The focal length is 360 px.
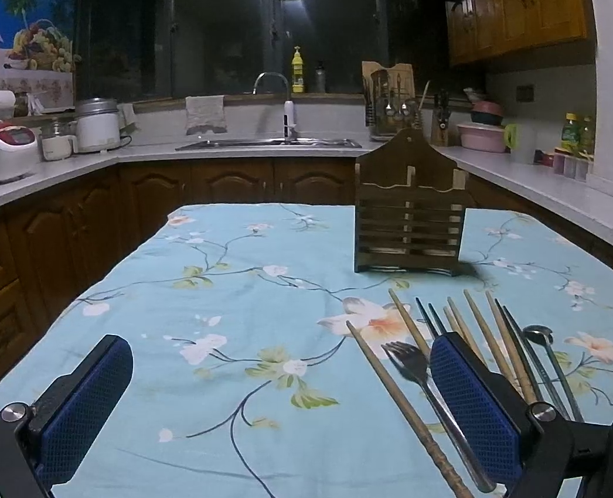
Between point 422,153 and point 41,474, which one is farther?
point 422,153

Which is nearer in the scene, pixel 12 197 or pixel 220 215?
pixel 220 215

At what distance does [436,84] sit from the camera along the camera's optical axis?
6.221ft

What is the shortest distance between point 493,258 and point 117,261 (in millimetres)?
1495

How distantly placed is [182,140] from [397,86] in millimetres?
1217

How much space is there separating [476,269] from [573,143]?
1110mm

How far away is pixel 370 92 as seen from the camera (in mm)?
1672

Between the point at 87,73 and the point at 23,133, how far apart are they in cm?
132.4

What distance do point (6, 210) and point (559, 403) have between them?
1243 mm

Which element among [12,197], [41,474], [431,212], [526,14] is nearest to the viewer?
[41,474]

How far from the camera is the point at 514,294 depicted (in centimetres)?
40.0

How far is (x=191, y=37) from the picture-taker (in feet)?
6.183

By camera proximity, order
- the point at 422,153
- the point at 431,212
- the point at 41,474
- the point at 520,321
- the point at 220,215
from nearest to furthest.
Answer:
the point at 41,474 → the point at 520,321 → the point at 431,212 → the point at 422,153 → the point at 220,215

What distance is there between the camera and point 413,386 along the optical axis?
26.7 centimetres

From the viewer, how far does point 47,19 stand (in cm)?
142.9

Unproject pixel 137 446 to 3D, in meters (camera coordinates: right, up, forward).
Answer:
(-0.110, -0.135, 0.198)

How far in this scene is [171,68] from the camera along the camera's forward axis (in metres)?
1.941

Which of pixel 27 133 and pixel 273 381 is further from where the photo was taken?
pixel 27 133

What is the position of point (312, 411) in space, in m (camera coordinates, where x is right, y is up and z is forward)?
(0.006, -0.118, 0.245)

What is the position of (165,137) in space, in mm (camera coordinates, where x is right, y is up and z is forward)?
(-818, 650, 1928)

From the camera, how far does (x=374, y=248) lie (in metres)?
0.464

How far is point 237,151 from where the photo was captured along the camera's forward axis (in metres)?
1.413

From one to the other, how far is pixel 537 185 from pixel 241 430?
0.942 meters
